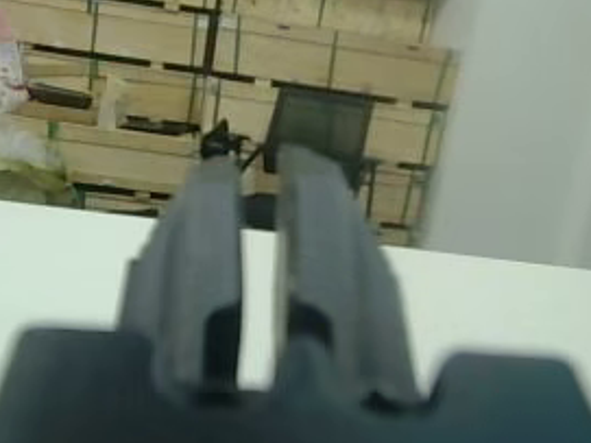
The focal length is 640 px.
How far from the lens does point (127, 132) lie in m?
2.820

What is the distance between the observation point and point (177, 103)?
3049 mm

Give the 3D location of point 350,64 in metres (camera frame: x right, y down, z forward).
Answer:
(0.256, -0.743, 3.058)

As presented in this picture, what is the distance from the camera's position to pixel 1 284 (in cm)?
44.3

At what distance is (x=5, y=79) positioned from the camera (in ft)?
8.111

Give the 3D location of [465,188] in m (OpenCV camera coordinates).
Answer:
(0.762, -0.148, 2.941)

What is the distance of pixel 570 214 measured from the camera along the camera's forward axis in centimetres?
292.4

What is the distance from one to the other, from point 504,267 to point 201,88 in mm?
2481

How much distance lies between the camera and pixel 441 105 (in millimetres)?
3089

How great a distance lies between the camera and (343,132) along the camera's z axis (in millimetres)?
2702

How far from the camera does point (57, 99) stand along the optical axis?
116.34 inches

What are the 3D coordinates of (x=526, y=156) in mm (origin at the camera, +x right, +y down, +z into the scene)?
(1016, -289, 2899)

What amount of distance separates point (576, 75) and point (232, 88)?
151.0 centimetres

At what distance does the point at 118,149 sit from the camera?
2.827 m
